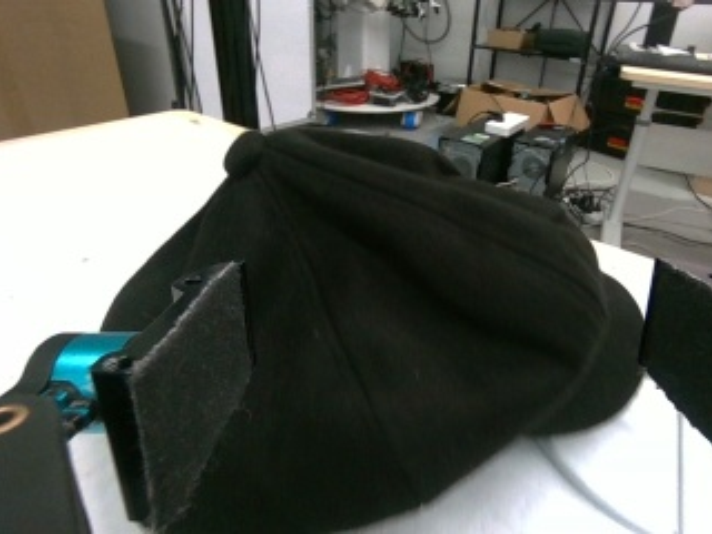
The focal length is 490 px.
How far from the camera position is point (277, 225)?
0.584 ft

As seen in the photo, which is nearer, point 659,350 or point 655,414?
point 659,350

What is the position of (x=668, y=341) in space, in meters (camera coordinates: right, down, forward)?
(0.061, 0.015, 0.089)

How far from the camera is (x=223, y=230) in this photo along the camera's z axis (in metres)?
0.191

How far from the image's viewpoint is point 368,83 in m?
2.908

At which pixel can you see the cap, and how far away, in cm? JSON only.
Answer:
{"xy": [392, 301], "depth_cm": 16.4}

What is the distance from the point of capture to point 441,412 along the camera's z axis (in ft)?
0.476

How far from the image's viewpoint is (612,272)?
1.128ft

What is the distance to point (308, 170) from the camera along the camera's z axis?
0.583 ft

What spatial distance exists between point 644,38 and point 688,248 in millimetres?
753

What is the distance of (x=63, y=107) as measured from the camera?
1.777 meters

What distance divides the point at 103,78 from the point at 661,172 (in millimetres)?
2533

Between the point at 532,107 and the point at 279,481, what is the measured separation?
2.478 meters

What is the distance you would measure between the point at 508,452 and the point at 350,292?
112 mm

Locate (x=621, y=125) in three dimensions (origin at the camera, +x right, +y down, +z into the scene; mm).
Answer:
(1377, -734, 2390)

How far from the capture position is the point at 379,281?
16.9 centimetres

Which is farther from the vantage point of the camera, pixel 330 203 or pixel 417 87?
pixel 417 87
